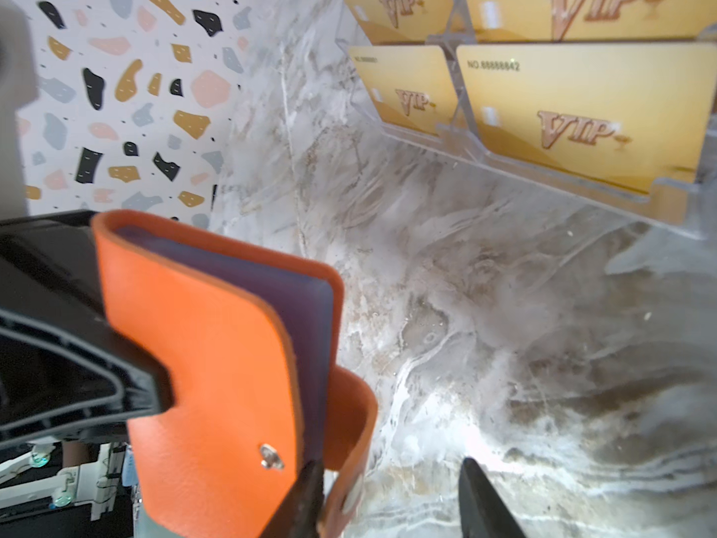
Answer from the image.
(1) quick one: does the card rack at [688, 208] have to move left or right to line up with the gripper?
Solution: left
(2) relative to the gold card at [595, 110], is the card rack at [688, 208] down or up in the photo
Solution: down
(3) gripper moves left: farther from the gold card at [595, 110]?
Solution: yes
